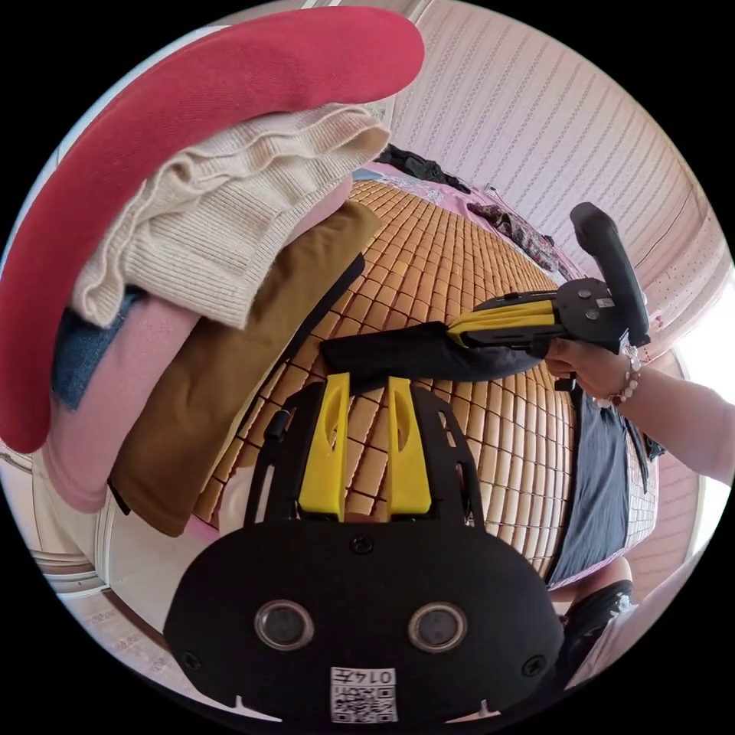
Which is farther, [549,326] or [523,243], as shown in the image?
[523,243]

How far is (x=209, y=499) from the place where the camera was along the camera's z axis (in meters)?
0.122

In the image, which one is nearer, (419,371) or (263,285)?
(263,285)

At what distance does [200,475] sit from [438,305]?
0.307 metres

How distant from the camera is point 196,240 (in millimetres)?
64

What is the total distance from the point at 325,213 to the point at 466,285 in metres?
0.270

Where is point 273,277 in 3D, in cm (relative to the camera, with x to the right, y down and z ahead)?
(-6.4, -6.4, 12.5)

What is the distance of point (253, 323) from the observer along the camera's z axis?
11.5 centimetres

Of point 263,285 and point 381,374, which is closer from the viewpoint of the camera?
point 263,285

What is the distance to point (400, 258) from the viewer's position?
308mm

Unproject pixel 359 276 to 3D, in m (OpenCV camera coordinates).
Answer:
(-0.016, -0.125, 0.259)

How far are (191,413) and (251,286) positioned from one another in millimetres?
77

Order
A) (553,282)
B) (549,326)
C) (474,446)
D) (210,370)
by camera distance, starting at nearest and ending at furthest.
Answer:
(210,370) → (549,326) → (474,446) → (553,282)

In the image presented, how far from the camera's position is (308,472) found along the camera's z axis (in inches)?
2.68

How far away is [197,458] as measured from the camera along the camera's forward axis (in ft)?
0.322

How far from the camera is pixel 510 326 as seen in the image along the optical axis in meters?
0.161

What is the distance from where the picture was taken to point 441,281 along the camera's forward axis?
309mm

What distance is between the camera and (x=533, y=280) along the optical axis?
487 millimetres

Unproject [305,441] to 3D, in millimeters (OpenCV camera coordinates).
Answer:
(-25, 26, 78)

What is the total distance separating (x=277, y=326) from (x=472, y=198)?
119.3cm

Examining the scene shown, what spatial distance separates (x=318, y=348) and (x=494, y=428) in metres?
0.205

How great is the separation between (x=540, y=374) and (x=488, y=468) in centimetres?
19.8

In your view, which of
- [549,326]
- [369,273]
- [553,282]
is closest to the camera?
[549,326]
